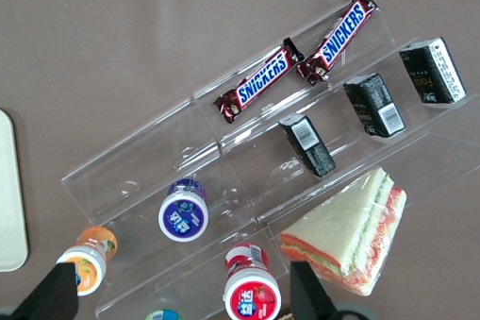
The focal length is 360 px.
<question>Is the sandwich at [342, 238] beyond where the jaws end up after a 29 centimetres advance along their pointing direction? Reply YES or NO.</question>
<answer>NO</answer>
<question>distance left right from fingers to the sandwich at [342, 238]? No need to be exact. Spell it out.</question>
<answer>right: thirteen centimetres</answer>
